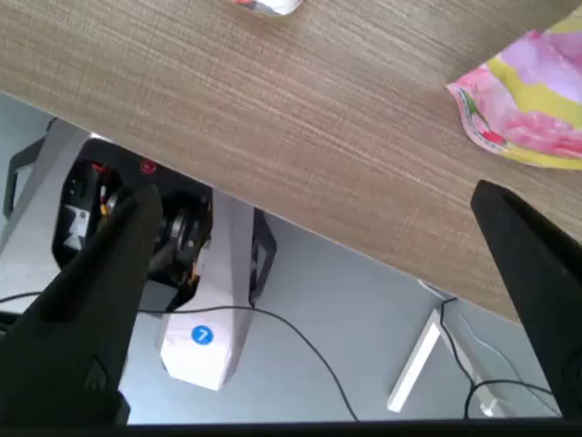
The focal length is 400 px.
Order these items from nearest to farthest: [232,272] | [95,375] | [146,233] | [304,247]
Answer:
1. [95,375]
2. [146,233]
3. [232,272]
4. [304,247]

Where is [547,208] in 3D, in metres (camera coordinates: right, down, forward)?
(0.185, -0.007, 0.286)

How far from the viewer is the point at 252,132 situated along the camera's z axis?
0.900 ft

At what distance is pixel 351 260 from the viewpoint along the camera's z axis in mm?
1204

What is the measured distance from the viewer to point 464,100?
25.8 cm

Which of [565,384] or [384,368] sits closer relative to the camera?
[565,384]

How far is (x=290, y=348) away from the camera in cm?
129.4

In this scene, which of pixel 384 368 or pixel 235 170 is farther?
pixel 384 368

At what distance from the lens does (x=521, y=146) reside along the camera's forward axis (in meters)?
0.239

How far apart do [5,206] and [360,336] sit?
1.130 metres

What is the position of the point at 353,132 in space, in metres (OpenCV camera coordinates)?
(0.043, -0.059, 0.275)

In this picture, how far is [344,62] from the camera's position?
265 mm

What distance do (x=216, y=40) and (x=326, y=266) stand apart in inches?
39.57

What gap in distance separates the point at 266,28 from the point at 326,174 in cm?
10.5

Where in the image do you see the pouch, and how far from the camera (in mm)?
(576, 109), 175 mm

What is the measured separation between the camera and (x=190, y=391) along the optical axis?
1.309 m

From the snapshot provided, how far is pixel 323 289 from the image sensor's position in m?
1.233

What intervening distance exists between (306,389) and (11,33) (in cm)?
129.5
